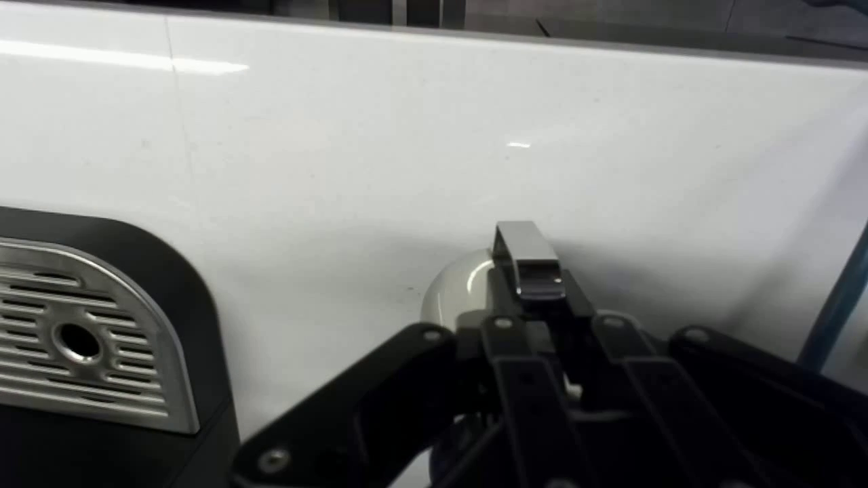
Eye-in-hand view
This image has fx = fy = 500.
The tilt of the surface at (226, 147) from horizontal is 0°.
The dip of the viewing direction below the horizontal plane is 63°.
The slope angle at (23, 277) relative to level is 1°.
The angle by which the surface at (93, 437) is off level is 87°.
